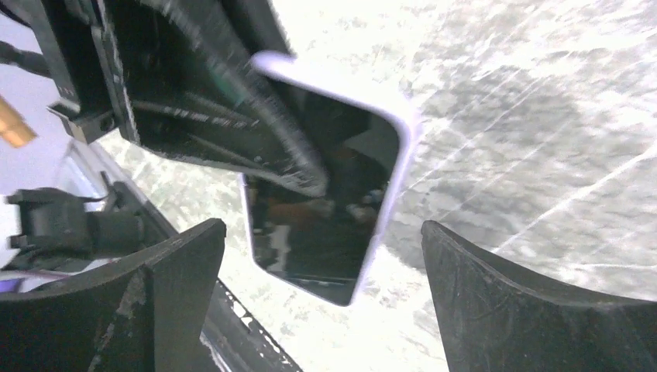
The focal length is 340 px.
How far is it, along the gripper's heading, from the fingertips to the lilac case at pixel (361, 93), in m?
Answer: 0.014 m.
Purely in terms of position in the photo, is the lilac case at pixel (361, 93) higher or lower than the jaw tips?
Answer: Higher.
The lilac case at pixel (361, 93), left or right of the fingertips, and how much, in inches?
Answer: Right by 0.6 in.
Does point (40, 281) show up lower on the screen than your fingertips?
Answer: Yes.
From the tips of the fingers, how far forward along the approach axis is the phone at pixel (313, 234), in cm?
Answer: 0.6 cm.
